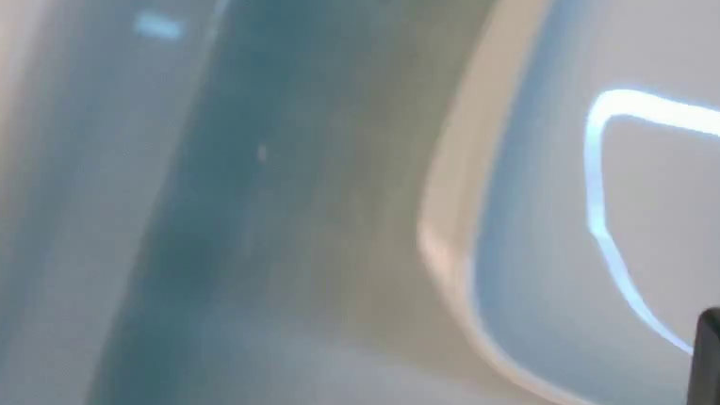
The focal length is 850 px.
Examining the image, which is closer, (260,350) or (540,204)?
(540,204)

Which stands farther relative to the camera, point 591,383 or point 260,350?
point 260,350

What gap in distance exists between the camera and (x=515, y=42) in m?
0.25

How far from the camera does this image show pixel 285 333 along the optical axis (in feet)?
1.01

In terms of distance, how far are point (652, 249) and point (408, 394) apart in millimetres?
107

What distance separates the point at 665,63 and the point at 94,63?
184mm

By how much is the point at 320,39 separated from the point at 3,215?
12.0 cm

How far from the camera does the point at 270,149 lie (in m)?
0.30

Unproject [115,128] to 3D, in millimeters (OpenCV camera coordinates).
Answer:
(-81, -25, 293)

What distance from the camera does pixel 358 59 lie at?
296mm

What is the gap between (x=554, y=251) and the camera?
254mm

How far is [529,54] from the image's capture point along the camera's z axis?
239mm

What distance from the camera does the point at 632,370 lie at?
26.0 cm

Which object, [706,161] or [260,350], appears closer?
[706,161]

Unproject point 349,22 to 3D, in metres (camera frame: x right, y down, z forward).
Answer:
(-0.004, -0.063, 0.294)

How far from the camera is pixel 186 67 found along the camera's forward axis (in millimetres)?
293

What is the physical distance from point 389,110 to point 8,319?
0.14m

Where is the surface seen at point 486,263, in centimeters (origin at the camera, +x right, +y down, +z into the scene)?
(3.8, 1.8, 25.4)

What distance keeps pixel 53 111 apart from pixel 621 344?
0.20m

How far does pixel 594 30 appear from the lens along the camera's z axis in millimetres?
240

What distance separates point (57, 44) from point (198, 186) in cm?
6.4
